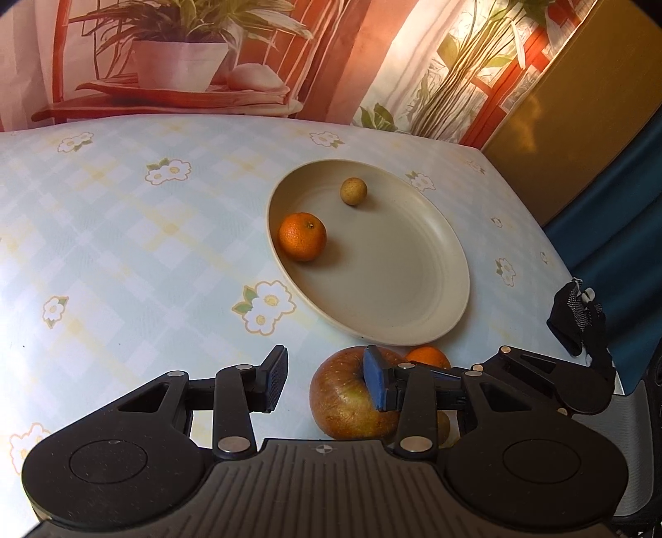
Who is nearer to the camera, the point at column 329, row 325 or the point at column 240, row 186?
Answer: the point at column 329, row 325
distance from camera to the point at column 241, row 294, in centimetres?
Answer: about 22.0cm
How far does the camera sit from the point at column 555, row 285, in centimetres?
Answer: about 39.3cm
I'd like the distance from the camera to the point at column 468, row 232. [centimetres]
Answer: about 36.5cm
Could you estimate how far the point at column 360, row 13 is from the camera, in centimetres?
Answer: about 33.2cm
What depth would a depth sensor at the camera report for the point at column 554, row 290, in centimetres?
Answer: about 38.3cm
